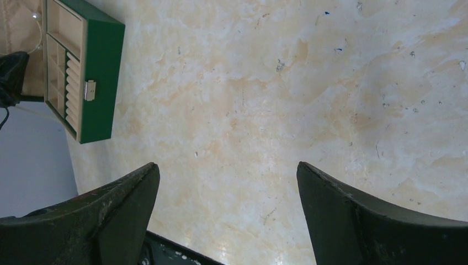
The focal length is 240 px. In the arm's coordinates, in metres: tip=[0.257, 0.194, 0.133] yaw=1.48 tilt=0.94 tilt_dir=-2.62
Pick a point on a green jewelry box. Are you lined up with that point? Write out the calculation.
Green jewelry box: pixel (83, 33)
Going straight down, the gripper lands at: (302, 140)
Gap right in the picture ~ -0.320 m
Gap up in the picture ~ 0.139 m
Picture right, in the arm's axes = (cos(yaw), sin(yaw)) = (cos(1.48), sin(1.48)) = (0.091, 0.996)
Picture up, in the arm's axes = (-sin(yaw), cos(yaw)) = (-0.996, 0.091)
Move = gap right * picture right + gap up * picture up = -0.320 * (0.091, 0.996) + 0.139 * (-0.996, 0.091) = (-0.168, -0.306) m
Goal = tip + move = (0.257, 0.194) + (-0.168, -0.306) = (0.089, -0.112) m
Length of the move = sqrt((-0.168)**2 + (-0.306)**2) = 0.349 m
Lined up (within 0.02 m)? 0.349 >= 0.02, so no
